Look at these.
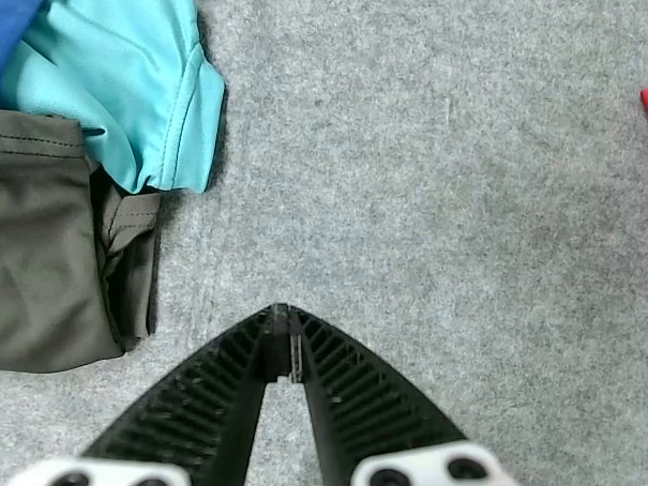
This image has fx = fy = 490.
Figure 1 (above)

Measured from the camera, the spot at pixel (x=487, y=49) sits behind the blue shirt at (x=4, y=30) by five centimetres.
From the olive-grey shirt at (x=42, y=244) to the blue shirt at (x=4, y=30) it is ten centimetres.
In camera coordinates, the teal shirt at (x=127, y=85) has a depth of twenty-six centimetres.
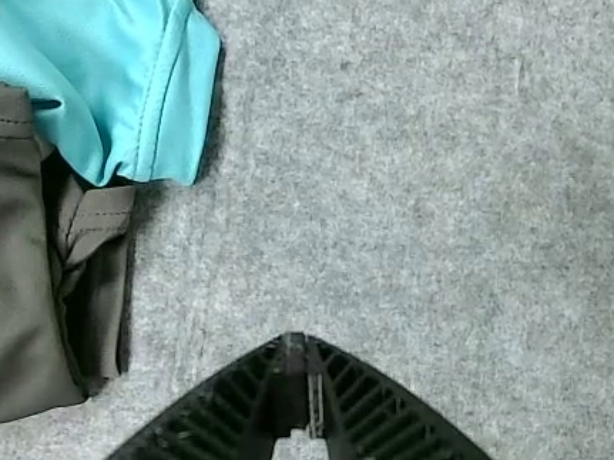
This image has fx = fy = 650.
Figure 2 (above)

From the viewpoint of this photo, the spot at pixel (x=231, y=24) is twenty-nine centimetres away.
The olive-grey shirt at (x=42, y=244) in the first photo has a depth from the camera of twenty-four centimetres.
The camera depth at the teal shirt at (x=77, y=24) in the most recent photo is twenty-seven centimetres.
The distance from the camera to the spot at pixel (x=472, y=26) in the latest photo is twenty-eight centimetres.
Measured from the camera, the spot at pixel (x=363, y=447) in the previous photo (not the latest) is eight centimetres away.
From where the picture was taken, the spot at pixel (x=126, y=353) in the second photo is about twenty-nine centimetres away.
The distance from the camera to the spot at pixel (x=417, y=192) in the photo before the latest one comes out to twenty-eight centimetres.
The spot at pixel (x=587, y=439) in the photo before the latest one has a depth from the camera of twenty-eight centimetres.
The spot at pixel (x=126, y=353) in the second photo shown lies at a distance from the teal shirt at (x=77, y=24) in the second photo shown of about fourteen centimetres.
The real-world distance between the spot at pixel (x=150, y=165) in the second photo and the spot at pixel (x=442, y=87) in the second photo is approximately thirteen centimetres.
